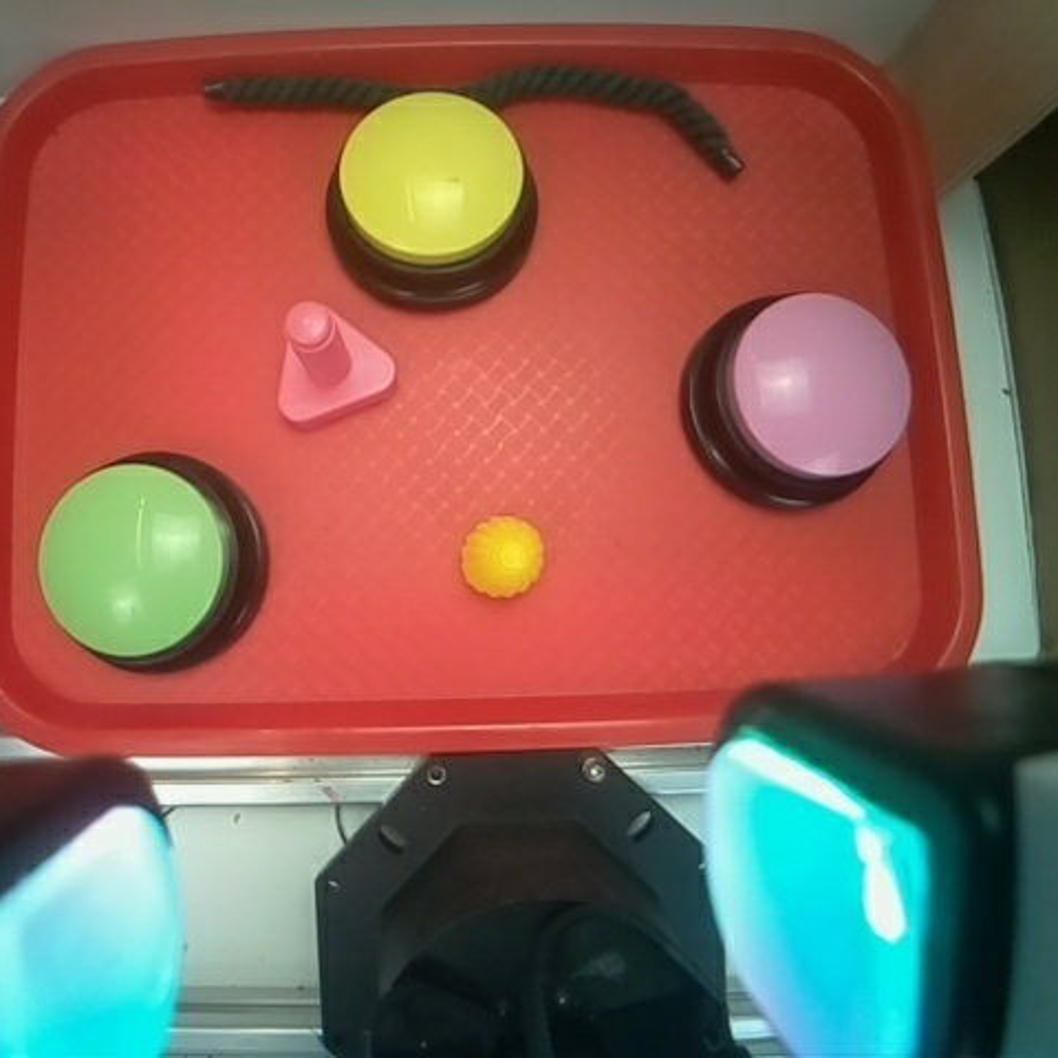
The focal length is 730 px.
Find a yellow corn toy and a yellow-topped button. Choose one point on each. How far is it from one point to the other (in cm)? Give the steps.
Yellow corn toy: pixel (503, 556), depth ≈ 27.7 cm
Yellow-topped button: pixel (430, 181), depth ≈ 27.6 cm
Offset across the image ≈ 14.7 cm
Depth offset = 27.7 − 27.6 = 0.1 cm
Distance = √(offset across the image² + depth offset²) = √(14.7² + 0.1²) = 14.7 cm
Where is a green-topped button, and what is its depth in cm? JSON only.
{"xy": [135, 560], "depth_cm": 25.3}
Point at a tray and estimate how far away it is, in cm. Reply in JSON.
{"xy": [664, 640], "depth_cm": 30.0}
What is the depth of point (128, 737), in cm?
28.1
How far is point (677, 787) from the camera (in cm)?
29.6
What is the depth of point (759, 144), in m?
0.321
